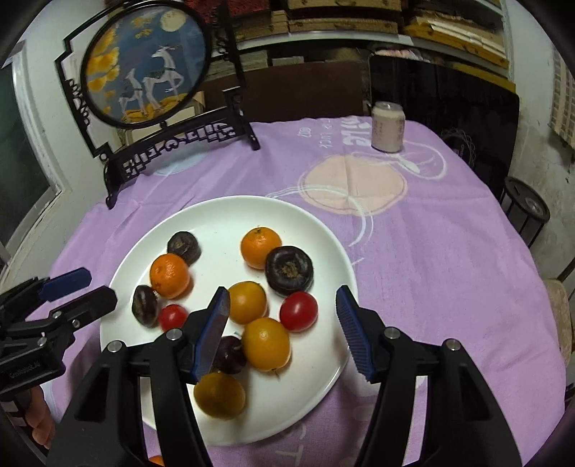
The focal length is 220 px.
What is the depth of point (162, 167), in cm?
47.1
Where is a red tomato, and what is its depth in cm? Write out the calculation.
Location: (298, 311)
Endpoints: (285, 298), (311, 325)
Size in the image = √((311 - 285)² + (325 - 298)²) = 37 px
Actual size ≈ 2.8 cm
Depth = focal length × actual size / size in the image = 220 × 2.8 / 37 = 16.6 cm
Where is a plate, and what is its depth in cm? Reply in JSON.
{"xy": [218, 222], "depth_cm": 26.1}
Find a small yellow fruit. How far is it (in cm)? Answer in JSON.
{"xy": [266, 346], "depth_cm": 13.4}
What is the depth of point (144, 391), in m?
0.128
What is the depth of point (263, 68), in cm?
85.4
